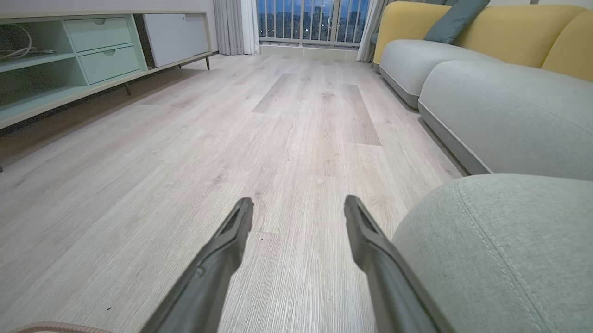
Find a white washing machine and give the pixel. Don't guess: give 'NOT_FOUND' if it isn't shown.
NOT_FOUND

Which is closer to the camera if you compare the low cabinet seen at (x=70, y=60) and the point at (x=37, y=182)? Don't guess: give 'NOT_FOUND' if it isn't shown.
the point at (x=37, y=182)

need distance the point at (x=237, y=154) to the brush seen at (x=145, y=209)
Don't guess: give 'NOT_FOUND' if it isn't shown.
NOT_FOUND

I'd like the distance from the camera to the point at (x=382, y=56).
93.4 inches

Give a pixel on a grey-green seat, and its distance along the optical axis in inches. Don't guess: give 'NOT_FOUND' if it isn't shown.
(x=500, y=250), 8.2 inches

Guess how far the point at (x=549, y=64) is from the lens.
46.6 inches

